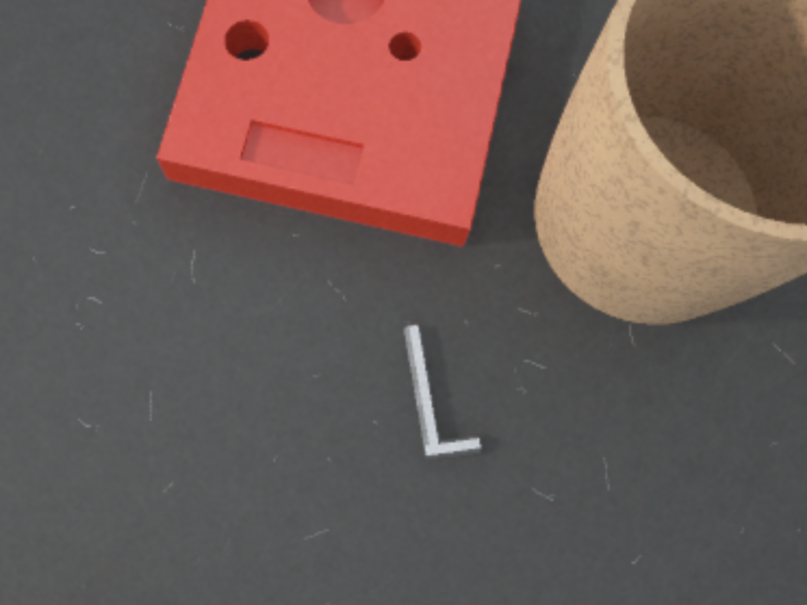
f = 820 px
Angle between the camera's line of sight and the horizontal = 74 degrees
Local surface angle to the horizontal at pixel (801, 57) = 88 degrees
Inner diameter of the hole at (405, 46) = 1 cm
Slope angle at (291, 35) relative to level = 0 degrees
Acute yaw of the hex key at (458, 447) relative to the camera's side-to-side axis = 81 degrees
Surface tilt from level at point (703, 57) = 87 degrees
